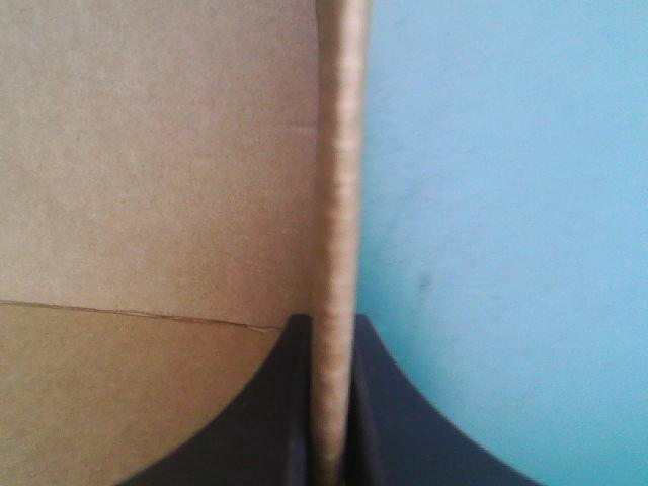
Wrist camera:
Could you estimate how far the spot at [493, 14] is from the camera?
about 27.8 centimeters

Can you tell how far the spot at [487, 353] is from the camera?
about 27.9 centimeters

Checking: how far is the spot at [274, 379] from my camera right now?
about 8.8 centimeters

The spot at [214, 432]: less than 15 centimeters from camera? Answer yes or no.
yes

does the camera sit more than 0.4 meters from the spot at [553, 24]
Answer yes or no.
no

